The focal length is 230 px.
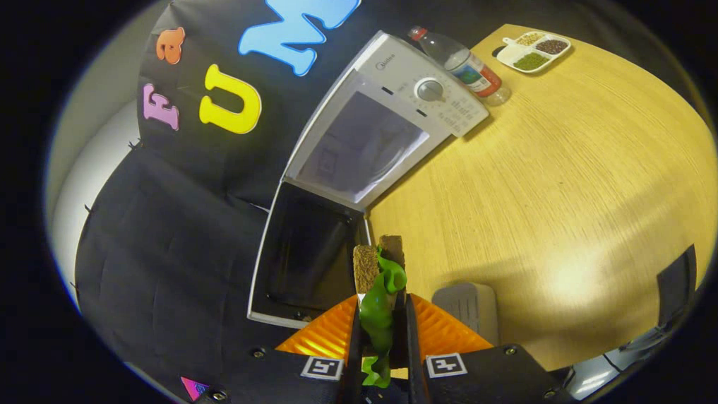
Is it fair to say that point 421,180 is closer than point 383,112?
No

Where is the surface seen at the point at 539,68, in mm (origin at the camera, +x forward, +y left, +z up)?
(233, -295, 270)

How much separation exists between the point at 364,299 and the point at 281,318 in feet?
0.649

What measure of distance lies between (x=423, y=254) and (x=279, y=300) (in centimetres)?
24.8

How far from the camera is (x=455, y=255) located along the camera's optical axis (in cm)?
31.3

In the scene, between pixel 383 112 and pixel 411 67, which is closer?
pixel 411 67

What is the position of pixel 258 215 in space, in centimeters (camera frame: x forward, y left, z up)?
(114.2, 53.2, -7.5)

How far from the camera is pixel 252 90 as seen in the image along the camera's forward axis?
2.168 feet

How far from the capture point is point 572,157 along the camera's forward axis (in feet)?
0.601

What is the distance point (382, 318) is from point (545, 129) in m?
0.329

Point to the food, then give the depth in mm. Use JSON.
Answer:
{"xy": [378, 275], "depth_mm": 124}

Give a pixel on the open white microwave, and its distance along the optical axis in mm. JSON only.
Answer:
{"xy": [378, 134], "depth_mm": 415}

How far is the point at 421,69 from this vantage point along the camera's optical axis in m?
0.264

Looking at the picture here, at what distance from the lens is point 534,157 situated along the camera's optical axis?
23.8cm

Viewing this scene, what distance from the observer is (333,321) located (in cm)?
10.2

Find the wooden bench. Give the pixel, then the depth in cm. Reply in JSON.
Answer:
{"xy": [562, 176], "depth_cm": 19.4}

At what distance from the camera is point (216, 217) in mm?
999

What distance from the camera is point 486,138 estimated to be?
1.069 ft

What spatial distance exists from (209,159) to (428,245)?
1.075 m

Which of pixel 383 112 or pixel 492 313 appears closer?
pixel 492 313

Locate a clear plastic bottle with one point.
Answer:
(467, 68)
